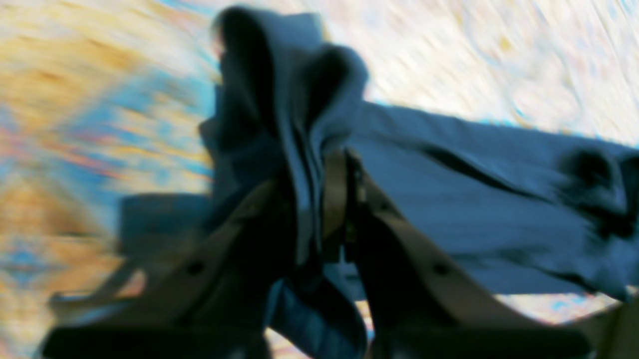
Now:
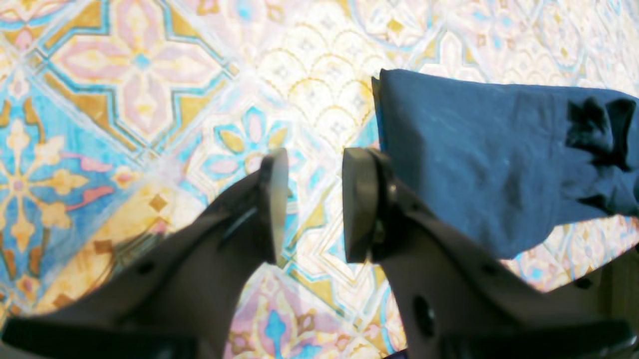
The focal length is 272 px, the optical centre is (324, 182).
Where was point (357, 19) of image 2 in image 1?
[463, 29]
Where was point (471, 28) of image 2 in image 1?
[569, 50]
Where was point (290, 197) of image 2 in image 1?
hidden
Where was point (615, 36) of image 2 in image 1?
out of view
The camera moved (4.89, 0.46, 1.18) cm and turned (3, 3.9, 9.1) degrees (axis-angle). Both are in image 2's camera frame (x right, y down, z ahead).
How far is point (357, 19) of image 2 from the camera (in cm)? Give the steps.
Same point in image 1: (463, 29)
Lens distortion: small
Without the rotation = (463, 29) rotated by (-3, -3.9, -9.1) degrees = (414, 34)
Parallax in x = 414 − 357 = 57 px
Pixels from centre = 414 − 324 = 90 px
Depth = (focal length × move right − pixels from centre × move ahead) / parallax = (272 × 4.89 − 90 × 1.18) / 57 = (1330.08 − 106.2) / 57 = 1223.88 / 57 = 21.5 cm
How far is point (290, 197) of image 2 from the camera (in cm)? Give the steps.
Same point in image 1: hidden, so can't triangulate
Depth ≈ 18.6 cm
